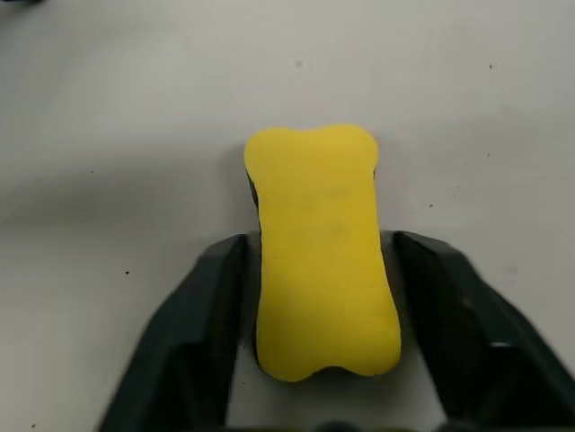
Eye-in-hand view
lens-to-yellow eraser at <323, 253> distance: 9 centimeters
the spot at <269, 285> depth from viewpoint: 9 centimeters
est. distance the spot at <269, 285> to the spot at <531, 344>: 5 centimeters
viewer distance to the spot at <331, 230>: 9 centimeters
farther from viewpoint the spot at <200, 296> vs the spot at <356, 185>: The spot at <356, 185>
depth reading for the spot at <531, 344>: 6 centimeters
